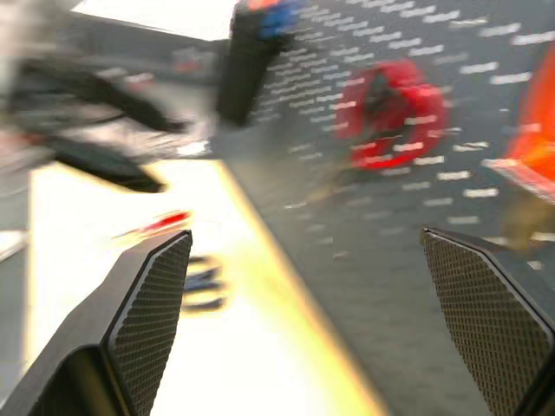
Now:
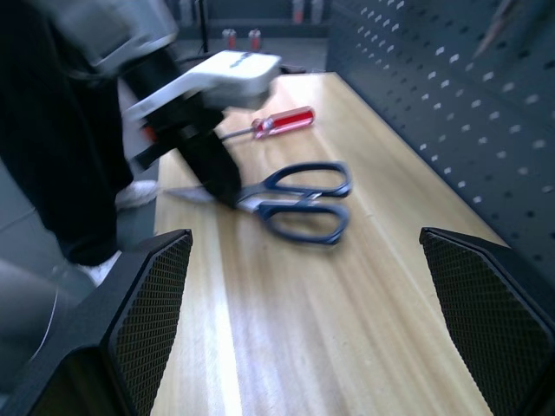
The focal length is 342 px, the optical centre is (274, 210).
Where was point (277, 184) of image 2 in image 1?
hidden
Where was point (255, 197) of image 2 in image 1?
hidden
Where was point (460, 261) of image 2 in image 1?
on the gripper
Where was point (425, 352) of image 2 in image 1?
out of view
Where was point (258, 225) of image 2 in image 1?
hidden
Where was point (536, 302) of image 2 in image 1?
on the gripper
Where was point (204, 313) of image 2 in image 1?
out of view
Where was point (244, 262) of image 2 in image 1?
hidden
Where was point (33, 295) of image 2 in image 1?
out of view
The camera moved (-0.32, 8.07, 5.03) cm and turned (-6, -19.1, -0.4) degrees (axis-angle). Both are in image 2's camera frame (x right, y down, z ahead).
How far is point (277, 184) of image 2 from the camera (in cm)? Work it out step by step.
Match in image 1: hidden, so can't triangulate
Depth ≈ 33.3 cm
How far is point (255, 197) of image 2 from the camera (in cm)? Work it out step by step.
Match in image 1: hidden, so can't triangulate
Depth ≈ 31.7 cm
